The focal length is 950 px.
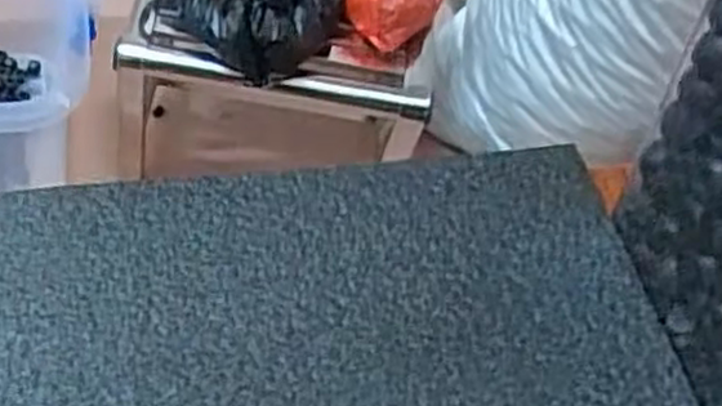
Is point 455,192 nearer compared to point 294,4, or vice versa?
point 455,192

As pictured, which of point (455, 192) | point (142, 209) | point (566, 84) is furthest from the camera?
point (566, 84)

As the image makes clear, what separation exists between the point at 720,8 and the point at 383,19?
0.578m

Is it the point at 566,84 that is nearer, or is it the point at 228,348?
the point at 228,348

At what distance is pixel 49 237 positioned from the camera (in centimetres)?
34.2

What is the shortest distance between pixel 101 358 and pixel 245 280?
62 millimetres

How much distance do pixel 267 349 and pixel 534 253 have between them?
0.115 metres

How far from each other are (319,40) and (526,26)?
208 mm

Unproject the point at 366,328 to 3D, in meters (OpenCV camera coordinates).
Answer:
(0.001, 0.046, 0.353)

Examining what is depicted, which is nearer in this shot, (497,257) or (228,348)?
(228,348)

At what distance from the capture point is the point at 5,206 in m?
0.346

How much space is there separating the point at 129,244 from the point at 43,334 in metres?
0.049

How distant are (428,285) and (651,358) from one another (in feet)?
0.273

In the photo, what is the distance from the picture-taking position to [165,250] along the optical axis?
0.352 meters

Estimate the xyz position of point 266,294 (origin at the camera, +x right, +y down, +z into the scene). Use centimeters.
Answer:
(-3.5, 3.4, 35.0)

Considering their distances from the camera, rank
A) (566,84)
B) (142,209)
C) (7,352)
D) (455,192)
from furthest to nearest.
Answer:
(566,84), (455,192), (142,209), (7,352)

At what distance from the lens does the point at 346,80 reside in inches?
35.23

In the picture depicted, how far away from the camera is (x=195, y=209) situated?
0.364m

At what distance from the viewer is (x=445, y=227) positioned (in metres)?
0.386

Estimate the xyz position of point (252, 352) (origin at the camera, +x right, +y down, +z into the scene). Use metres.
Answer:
(-0.039, 0.053, 0.334)

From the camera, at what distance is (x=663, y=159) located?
379 millimetres

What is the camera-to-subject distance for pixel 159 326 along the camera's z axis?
33.2 cm

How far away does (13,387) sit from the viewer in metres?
0.307
